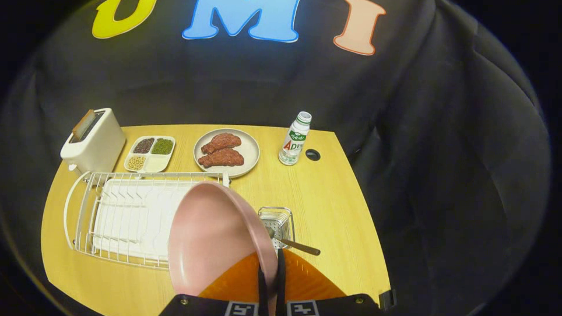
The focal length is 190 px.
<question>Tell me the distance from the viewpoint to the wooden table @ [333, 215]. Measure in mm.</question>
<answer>Looking through the camera, the wooden table @ [333, 215] is about 478 mm away.</answer>
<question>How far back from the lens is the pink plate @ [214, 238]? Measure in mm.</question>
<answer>The range from the camera to the pink plate @ [214, 238] is 185 mm.</answer>
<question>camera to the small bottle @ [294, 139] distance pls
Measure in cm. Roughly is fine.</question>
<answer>In this image, the depth of the small bottle @ [294, 139] is roughly 49 cm.</answer>
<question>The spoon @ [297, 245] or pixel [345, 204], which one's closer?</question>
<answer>When pixel [345, 204] and the spoon @ [297, 245] are compared by distance to the camera, the closer is the spoon @ [297, 245].</answer>
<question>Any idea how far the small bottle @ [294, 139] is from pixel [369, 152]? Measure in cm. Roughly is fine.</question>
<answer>Measured in 3D, the distance from the small bottle @ [294, 139] to pixel [369, 152] is 57 cm.</answer>
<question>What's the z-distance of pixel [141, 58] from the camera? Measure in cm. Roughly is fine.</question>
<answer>Pixel [141, 58] appears at a camera distance of 39 cm.</answer>
